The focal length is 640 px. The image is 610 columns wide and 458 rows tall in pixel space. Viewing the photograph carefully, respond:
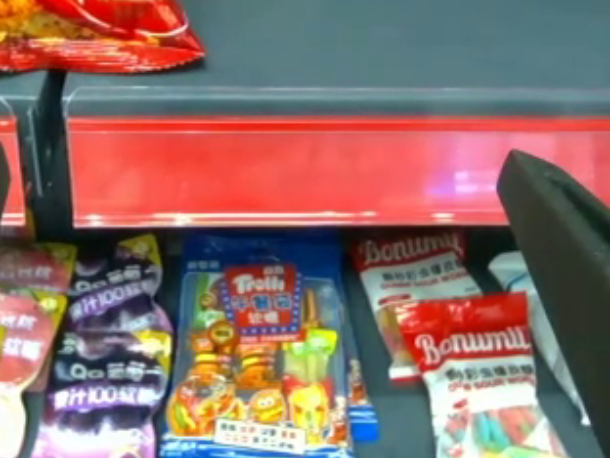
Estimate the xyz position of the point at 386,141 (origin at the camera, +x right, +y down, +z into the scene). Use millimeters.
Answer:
(24, -27, 199)

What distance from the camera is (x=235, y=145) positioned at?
0.192 metres

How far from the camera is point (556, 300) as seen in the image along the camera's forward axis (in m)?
0.111

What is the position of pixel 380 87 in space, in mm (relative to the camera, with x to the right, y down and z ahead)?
(23, -44, 202)

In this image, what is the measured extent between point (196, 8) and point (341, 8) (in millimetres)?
54

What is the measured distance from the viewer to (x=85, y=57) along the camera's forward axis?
0.636ft

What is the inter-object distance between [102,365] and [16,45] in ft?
1.088

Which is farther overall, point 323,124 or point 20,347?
point 20,347

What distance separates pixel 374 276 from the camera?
22.06 inches

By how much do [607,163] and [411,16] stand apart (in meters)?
0.084

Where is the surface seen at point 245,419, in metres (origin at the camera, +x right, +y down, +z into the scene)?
(-0.043, 0.133, 0.452)

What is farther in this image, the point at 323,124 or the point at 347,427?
the point at 347,427

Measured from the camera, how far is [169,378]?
0.474 meters

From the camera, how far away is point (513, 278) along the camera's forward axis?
0.579m

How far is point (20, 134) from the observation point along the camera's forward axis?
186mm

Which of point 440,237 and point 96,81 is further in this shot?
point 440,237

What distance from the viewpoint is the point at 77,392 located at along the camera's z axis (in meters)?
0.455

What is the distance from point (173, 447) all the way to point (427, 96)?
33.0cm

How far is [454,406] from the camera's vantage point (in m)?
0.491

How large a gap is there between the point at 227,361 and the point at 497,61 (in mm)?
320
